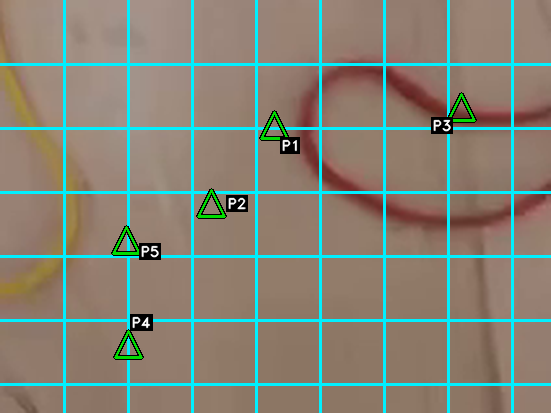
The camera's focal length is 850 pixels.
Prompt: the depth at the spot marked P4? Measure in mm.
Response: 139 mm

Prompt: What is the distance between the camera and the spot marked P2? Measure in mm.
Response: 141 mm

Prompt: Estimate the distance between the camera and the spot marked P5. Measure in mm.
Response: 139 mm

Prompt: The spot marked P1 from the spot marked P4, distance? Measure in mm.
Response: 44 mm

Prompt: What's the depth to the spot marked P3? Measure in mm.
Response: 147 mm

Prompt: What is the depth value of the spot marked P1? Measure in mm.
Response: 143 mm

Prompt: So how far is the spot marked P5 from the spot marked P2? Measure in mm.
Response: 16 mm

